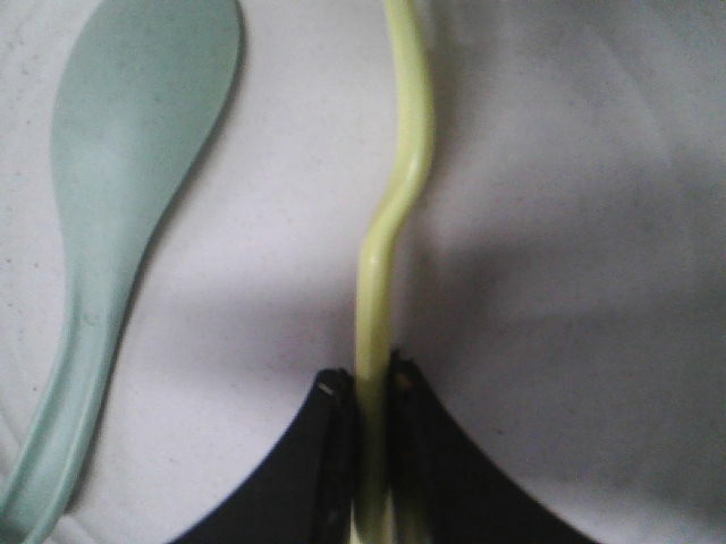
true distance the spot at (103, 469) to the spot at (718, 362):
149 millimetres
the spot at (574, 496) camera distance:
126 millimetres
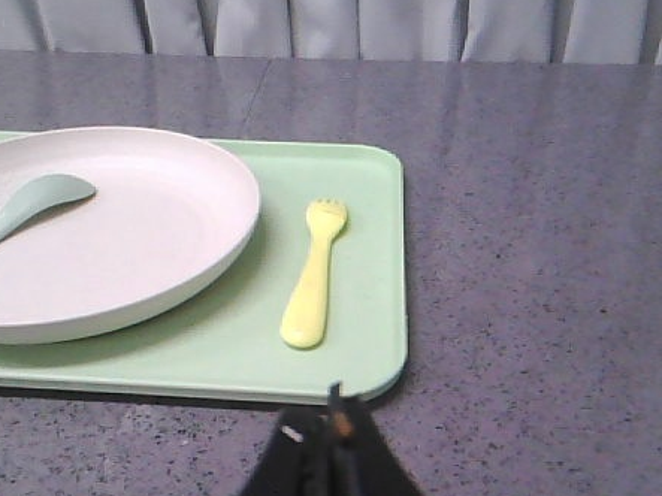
true distance the spot at (274, 411) to the spot at (227, 206):
169 millimetres
the spot at (544, 27) camera distance:
753 millimetres
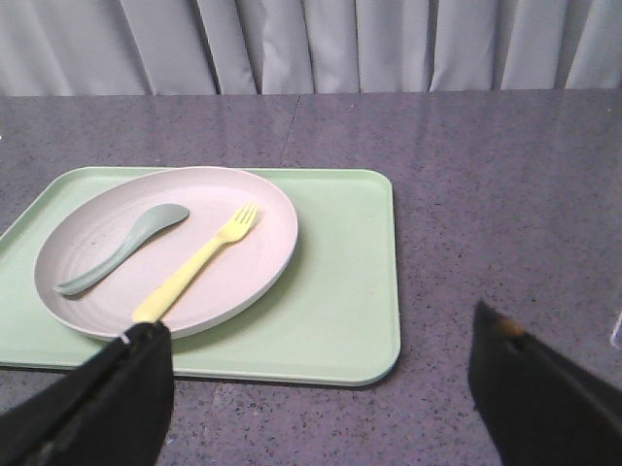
true distance the spot at (522, 83) to the spot at (109, 207):
588 millimetres
the spot at (68, 97) camera distance:
778 millimetres
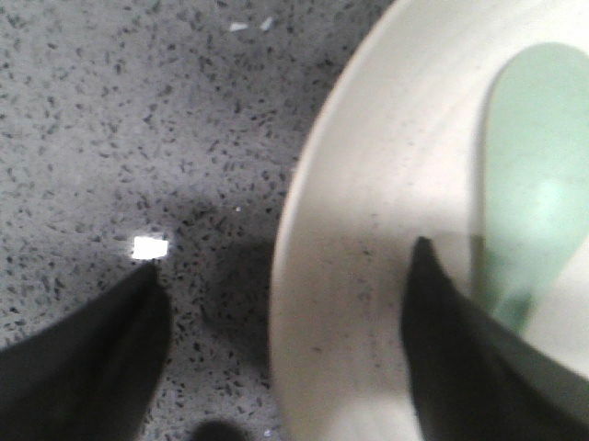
true distance the spot at (307, 269) to the spot at (94, 154):
72 millimetres
the spot at (335, 251) camera distance:
132 millimetres
